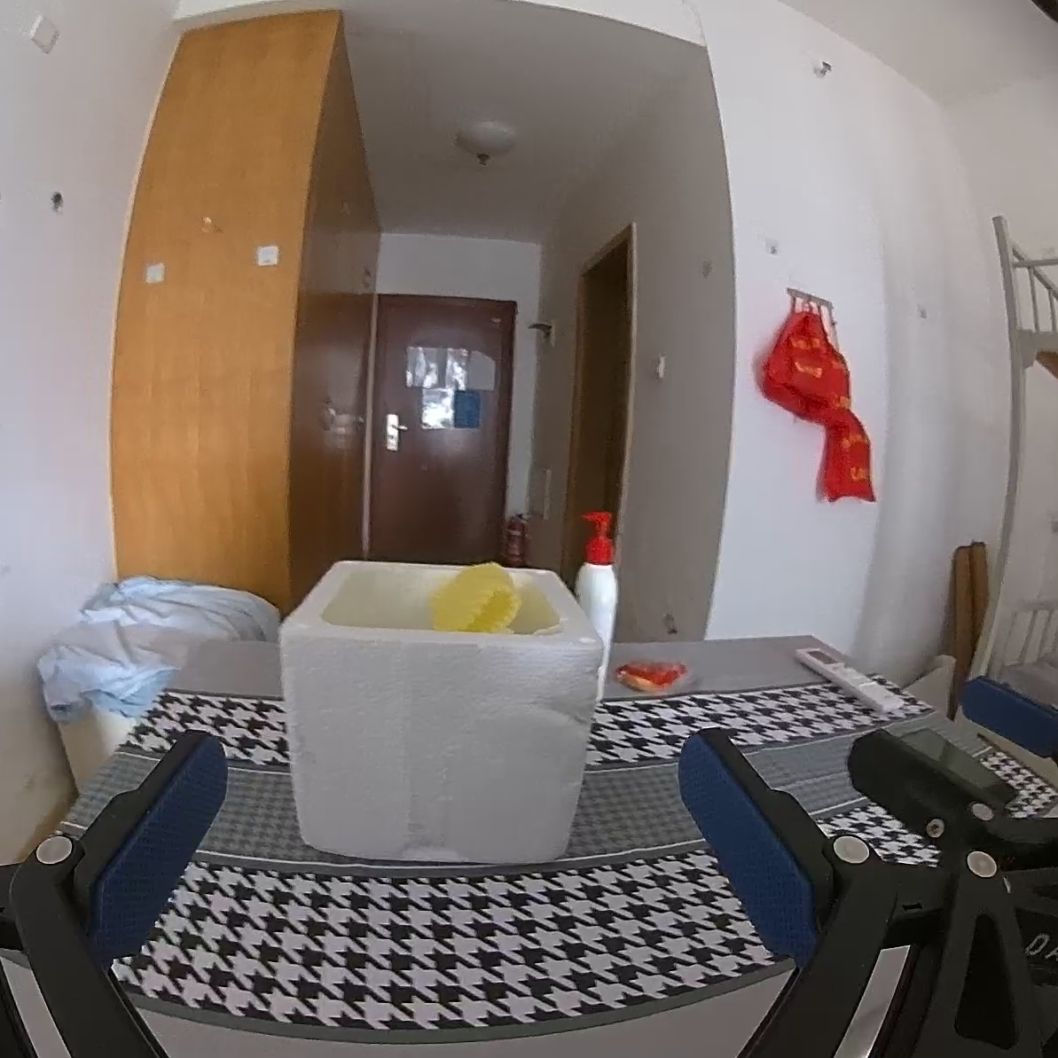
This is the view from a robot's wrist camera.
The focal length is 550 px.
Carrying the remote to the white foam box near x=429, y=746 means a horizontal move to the left in the frame.
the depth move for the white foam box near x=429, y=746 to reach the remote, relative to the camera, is farther
